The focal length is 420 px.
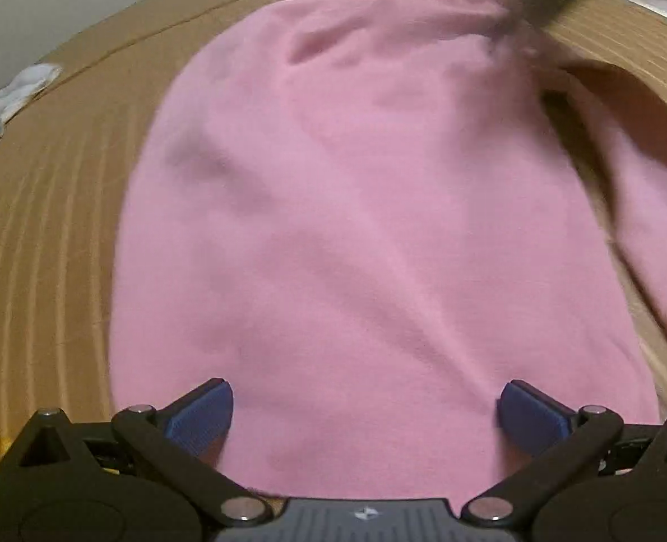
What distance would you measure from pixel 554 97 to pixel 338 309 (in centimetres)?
21.5

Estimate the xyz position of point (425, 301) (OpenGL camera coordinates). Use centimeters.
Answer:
(3.5, -1.2, -16.0)

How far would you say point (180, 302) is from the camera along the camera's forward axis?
182 millimetres

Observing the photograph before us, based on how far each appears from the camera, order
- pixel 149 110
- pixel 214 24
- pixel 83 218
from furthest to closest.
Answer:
1. pixel 214 24
2. pixel 149 110
3. pixel 83 218

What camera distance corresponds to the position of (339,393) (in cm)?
14.4

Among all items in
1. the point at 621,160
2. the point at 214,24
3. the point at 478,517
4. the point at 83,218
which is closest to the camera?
the point at 478,517

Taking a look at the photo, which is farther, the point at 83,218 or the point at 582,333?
the point at 83,218

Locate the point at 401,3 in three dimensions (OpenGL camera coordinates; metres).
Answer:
(0.051, 0.224, -0.295)

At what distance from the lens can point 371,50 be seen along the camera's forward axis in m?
0.285

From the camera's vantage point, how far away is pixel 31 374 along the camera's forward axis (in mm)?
188

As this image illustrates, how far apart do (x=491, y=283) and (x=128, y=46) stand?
763mm

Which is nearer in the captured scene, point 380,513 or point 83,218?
point 380,513

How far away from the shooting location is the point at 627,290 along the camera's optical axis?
6.06 inches

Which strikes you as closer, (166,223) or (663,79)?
(166,223)

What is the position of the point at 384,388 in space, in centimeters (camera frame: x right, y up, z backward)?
(1.8, -4.1, -14.3)

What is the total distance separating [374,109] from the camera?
24.9 cm

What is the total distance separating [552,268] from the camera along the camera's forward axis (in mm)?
162

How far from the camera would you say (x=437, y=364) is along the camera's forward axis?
0.145m

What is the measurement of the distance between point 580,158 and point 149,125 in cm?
34.1

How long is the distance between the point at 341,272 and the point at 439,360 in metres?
0.052

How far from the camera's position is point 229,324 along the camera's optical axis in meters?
0.168

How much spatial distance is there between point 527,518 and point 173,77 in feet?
1.626

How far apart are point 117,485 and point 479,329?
0.133 meters
